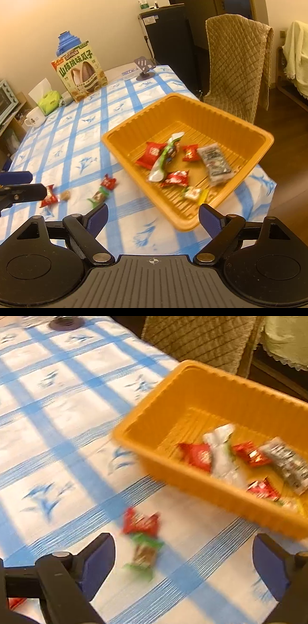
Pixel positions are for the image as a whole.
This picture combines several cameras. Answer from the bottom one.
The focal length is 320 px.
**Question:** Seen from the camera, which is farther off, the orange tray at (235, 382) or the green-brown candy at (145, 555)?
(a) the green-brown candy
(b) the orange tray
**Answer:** (b)

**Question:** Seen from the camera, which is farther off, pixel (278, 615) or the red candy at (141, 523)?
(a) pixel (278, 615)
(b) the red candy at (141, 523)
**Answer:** (b)

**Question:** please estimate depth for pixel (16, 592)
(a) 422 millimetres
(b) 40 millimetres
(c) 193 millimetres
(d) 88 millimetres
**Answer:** (d)

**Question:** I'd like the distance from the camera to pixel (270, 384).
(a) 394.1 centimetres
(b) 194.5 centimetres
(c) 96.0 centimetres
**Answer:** (b)

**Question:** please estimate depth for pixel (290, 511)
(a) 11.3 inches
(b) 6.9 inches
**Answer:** (a)

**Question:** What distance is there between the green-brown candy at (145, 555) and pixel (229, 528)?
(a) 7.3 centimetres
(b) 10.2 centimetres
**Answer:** (b)

